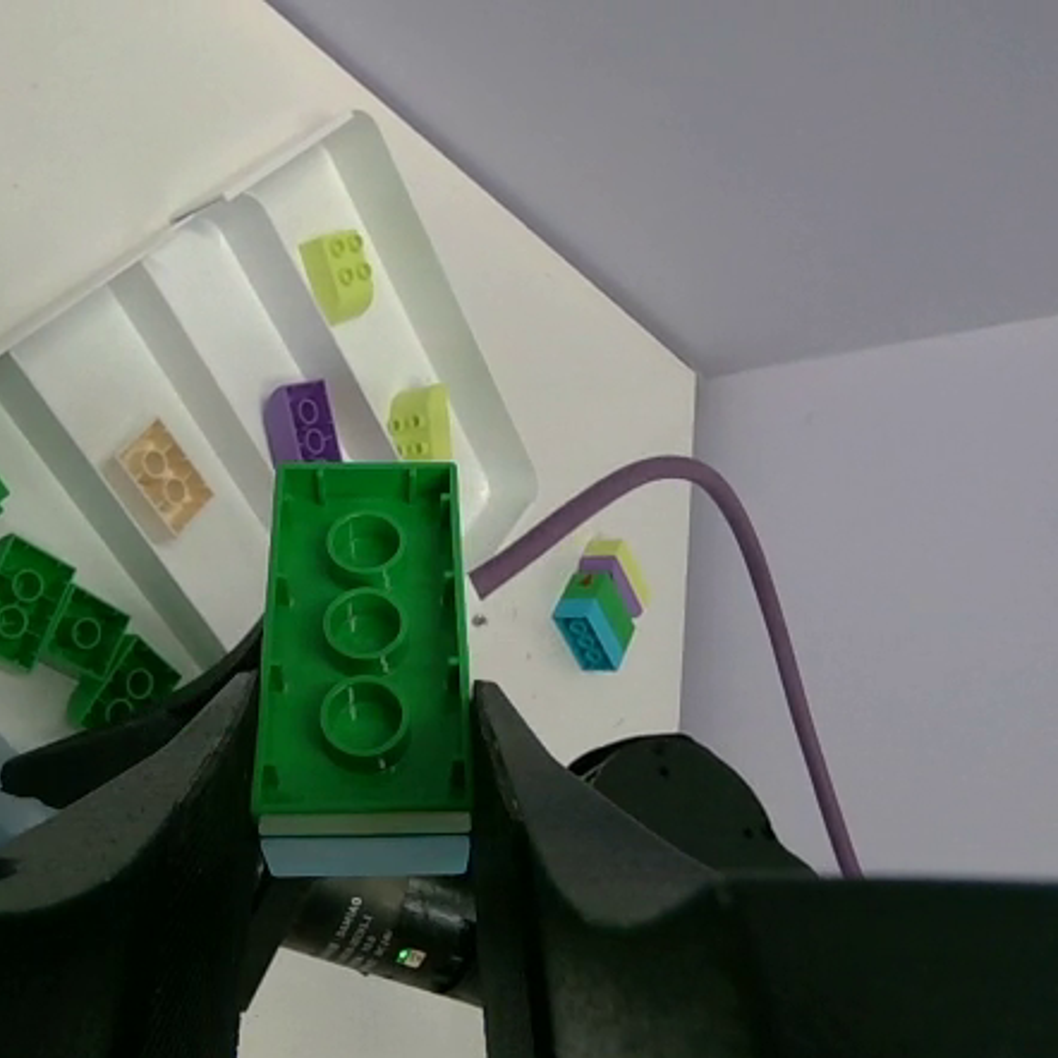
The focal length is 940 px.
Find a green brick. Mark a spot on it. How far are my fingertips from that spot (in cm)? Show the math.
Where the fingertips would meet: pixel (371, 692), depth ≈ 14.9 cm
Green brick: pixel (367, 664), depth ≈ 14.0 cm
Ahead = object depth - fingertip depth = 14.0 - 14.9 = -0.9 cm
Right of the fingertips ≈ 0.0 cm
Down from the fingertips ≈ -0.5 cm
Distance = √(ahead² + right² + down²) = √((-0.9)² + 0.0² + (-0.5)²) = 1.0 cm
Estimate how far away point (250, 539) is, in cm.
49.4
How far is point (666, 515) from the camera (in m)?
0.88
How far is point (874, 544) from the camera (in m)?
0.84
